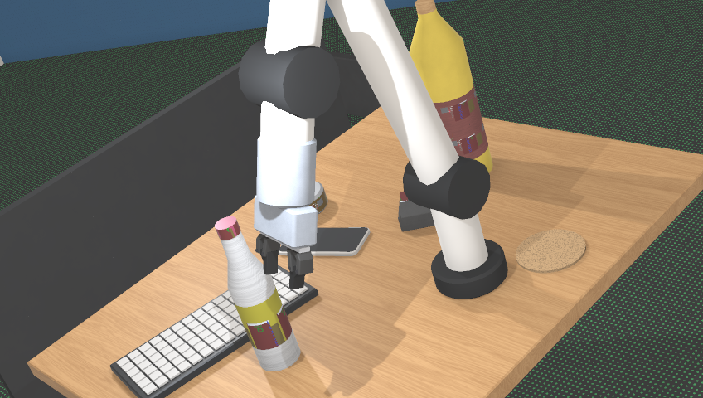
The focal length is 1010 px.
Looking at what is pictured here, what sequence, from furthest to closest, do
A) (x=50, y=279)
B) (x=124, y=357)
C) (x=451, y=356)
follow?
(x=50, y=279), (x=124, y=357), (x=451, y=356)

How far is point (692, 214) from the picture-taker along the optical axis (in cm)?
270.8

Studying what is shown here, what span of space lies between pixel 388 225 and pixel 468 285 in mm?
272

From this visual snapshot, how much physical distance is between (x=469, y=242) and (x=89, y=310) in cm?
79.2

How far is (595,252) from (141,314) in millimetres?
717

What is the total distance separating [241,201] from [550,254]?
0.779m

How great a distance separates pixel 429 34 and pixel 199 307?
559 millimetres

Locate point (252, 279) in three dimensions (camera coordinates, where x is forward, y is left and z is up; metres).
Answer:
(1.328, 0.130, -0.106)

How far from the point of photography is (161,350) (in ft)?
4.880

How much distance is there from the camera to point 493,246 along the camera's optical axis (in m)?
1.444

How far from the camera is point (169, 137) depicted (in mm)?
1883

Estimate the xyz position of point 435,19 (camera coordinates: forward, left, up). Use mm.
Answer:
(1567, -131, 279)

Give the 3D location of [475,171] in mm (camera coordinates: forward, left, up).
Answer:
(1342, -165, 37)

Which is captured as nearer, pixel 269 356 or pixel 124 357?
pixel 269 356

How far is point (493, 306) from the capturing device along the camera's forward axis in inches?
54.55

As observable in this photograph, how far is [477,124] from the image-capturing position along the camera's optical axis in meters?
1.644

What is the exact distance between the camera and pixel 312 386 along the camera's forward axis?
1347 mm

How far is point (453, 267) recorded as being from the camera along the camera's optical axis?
141.7cm

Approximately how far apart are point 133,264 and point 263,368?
56.3cm

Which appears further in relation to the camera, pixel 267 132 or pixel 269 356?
pixel 269 356

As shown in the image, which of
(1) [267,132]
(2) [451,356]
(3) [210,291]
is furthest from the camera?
(3) [210,291]

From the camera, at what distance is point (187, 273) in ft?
5.533
